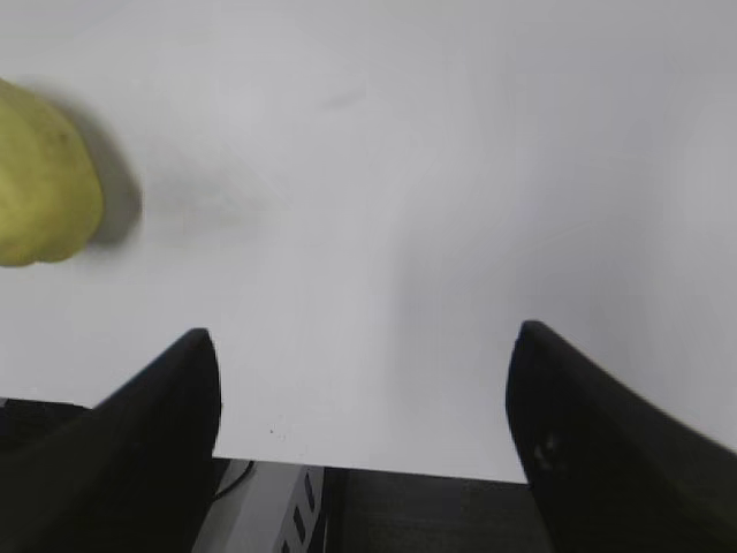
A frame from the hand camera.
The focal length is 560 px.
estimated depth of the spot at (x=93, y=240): 0.276 metres
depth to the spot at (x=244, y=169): 0.267 metres
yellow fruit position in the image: (x=44, y=173)
